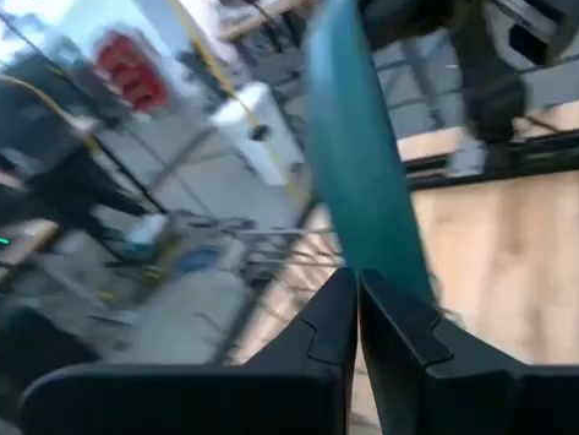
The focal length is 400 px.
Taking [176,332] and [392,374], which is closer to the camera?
[392,374]

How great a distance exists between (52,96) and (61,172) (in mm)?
538

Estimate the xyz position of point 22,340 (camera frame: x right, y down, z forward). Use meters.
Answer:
(-1.389, 0.640, 2.165)

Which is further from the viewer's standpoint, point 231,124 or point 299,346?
point 231,124

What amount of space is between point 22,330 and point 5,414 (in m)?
0.422

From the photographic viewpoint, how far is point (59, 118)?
2554 millimetres

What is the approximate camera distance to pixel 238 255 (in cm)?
256.3

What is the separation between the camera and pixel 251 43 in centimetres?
298.0

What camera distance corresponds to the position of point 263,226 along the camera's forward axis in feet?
8.858

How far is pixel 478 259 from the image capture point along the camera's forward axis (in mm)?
515

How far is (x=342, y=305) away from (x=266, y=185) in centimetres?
309.9

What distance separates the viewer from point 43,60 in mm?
2471

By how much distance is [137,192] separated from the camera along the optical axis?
3.224 metres

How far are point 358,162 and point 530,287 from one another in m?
0.437

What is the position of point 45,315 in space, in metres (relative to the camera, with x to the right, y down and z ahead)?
(-1.390, 0.562, 2.367)

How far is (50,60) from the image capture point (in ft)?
8.154

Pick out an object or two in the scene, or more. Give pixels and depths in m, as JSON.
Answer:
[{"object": "plate", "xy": [362, 168], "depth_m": 0.109}]

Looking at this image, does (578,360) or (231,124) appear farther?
(231,124)
